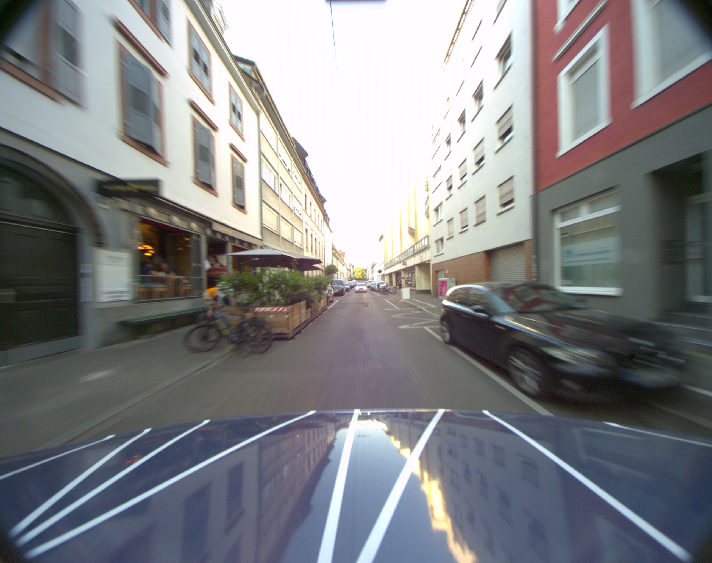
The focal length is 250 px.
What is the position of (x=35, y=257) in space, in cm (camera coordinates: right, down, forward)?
(-589, -48, 457)

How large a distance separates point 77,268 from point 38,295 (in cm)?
79

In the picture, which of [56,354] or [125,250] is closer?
[56,354]

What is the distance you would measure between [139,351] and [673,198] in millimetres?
11780

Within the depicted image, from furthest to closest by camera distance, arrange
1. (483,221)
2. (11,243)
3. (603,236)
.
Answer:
(483,221)
(603,236)
(11,243)

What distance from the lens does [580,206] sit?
6.62 metres

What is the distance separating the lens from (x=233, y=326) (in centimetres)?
529

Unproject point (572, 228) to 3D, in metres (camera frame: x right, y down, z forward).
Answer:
(6.01, -1.57, 6.99)

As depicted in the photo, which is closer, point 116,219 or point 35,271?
point 35,271

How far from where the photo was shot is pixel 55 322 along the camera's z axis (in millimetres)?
4864

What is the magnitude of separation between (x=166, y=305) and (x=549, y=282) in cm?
1149

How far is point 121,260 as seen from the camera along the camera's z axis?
19.5 feet

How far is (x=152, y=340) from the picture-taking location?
21.7 ft

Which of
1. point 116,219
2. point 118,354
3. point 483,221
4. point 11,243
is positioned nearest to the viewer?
point 11,243

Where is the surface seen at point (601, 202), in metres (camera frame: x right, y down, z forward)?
(5.97, -2.00, 6.12)

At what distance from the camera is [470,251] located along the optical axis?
13.4m

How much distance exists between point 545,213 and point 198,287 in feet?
38.3

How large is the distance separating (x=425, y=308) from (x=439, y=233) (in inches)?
275

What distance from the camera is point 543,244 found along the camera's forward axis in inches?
312

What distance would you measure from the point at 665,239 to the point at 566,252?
238cm

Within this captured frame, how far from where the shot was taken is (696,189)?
4988 mm

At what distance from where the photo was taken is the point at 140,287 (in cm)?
709
